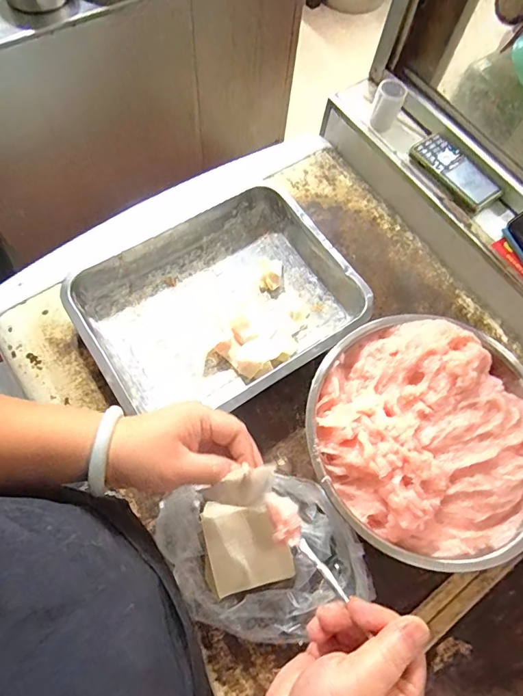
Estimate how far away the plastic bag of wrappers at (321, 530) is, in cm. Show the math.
Edge pixels: (158, 547), (362, 549)
Actual size parallel to the image plane ≈ 19.8 cm
Size in pixels = √((362 − 158)² + (549 − 547)²) = 204 px
Focal length ≈ 440 px
Distance = focal length × actual size / size in pixels = 440 × 19.8 / 204 = 42.7 cm
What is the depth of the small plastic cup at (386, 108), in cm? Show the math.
Edge pixels: (398, 79), (375, 131)
Actual size parallel to the image plane ≈ 7.9 cm
Size in pixels = √((398 − 375)² + (131 − 79)²) = 57 px
Distance = focal length × actual size / size in pixels = 440 × 7.9 / 57 = 61.0 cm
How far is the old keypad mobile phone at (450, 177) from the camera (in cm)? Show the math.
Edge pixels: (421, 141), (489, 204)
Actual size parallel to the image plane ≈ 12.6 cm
Size in pixels = √((489 − 421)² + (204 − 141)²) = 93 px
Distance = focal length × actual size / size in pixels = 440 × 12.6 / 93 = 59.6 cm
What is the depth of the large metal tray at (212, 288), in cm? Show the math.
Edge pixels: (104, 379), (333, 245)
Actual size parallel to the image plane ≈ 31.8 cm
Size in pixels = √((333 − 104)² + (379 − 245)²) = 265 px
Distance = focal length × actual size / size in pixels = 440 × 31.8 / 265 = 52.8 cm
